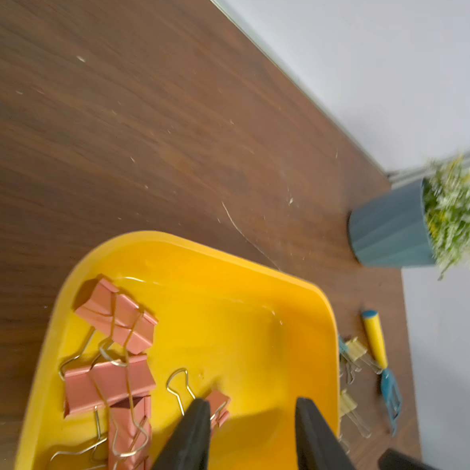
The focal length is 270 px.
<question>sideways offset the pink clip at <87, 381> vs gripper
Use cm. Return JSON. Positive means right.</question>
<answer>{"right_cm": -10.2}</answer>
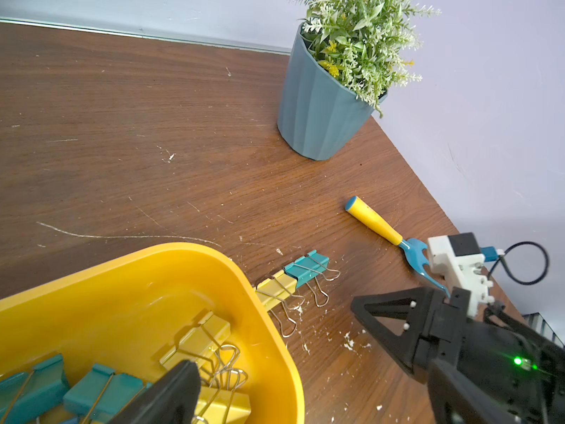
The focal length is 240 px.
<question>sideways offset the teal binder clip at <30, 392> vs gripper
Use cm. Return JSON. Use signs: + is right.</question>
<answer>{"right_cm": -17.4}</answer>
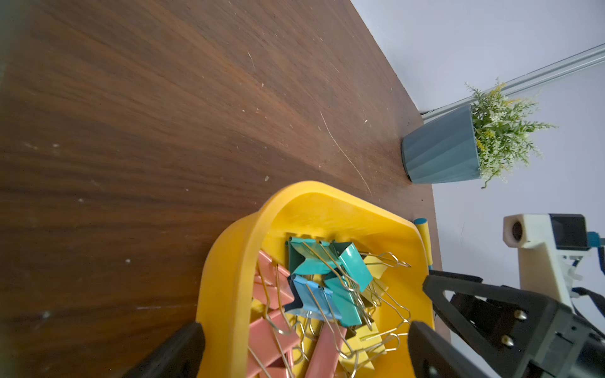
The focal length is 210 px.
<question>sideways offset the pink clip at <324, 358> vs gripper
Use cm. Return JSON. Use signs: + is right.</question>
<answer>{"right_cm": 1.7}</answer>
